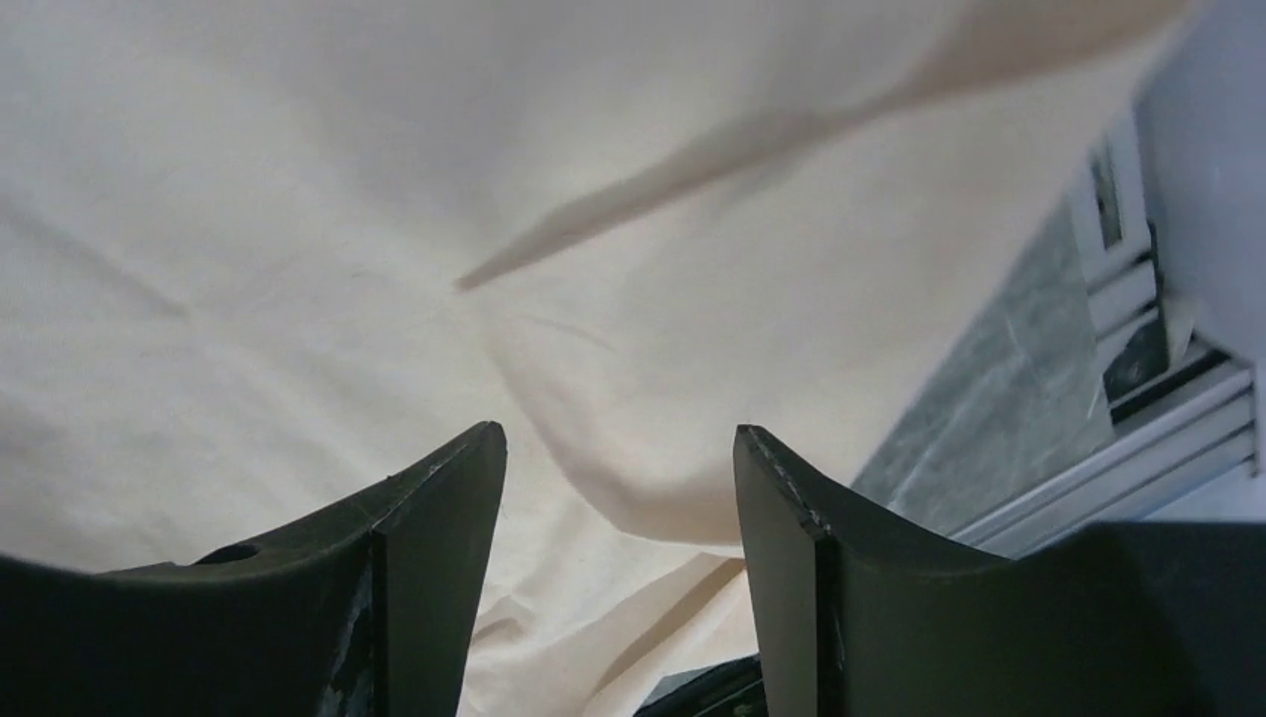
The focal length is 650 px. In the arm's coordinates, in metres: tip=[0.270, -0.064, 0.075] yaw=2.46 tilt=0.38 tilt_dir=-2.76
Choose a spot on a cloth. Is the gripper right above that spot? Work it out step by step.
Cloth: pixel (626, 224)
Spot straight below the gripper: (587, 306)
Gap right in the image: about 0.013 m
Gap up in the image: about 0.026 m
Image right, in the arm's axes = (cos(yaw), sin(yaw)) = (cos(2.46), sin(2.46)) = (-0.777, 0.630)
Image up, in the arm's axes = (-sin(yaw), cos(yaw)) = (-0.630, -0.777)
Move = gap right * image right + gap up * image up = 0.013 * (-0.777, 0.630) + 0.026 * (-0.630, -0.777) = (-0.026, -0.012) m
Target = tip + move = (0.270, -0.064) + (-0.026, -0.012) = (0.244, -0.076) m
Length of the move = sqrt((-0.026)^2 + (-0.012)^2) = 0.029 m
Lined up (within 0.02 m)? 0.029 >= 0.02, so no
